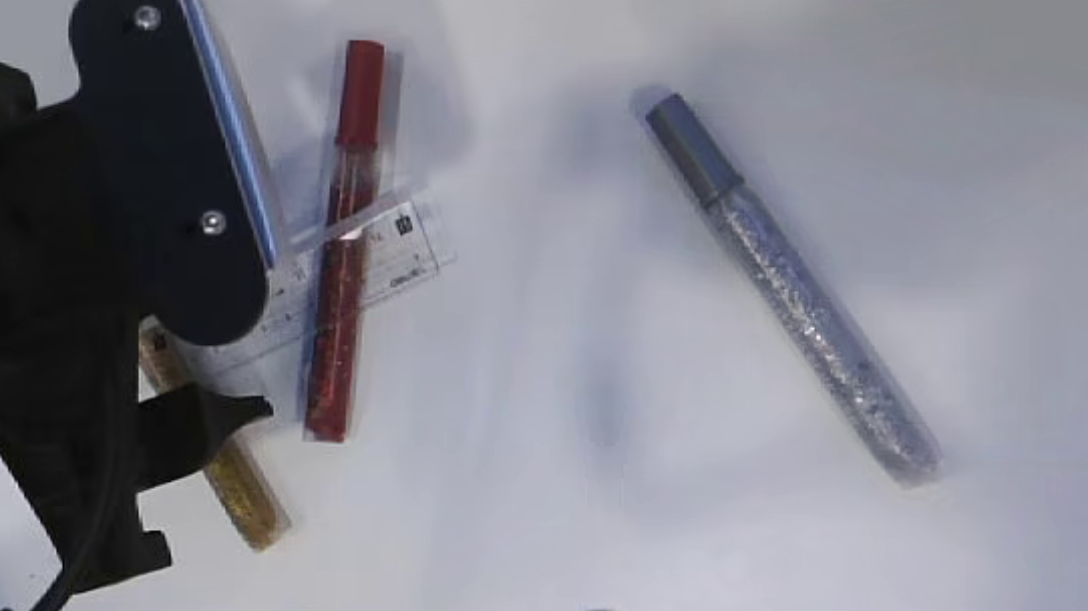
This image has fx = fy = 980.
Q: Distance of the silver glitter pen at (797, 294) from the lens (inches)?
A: 11.0 inches
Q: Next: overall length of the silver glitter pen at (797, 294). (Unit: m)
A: 0.131 metres
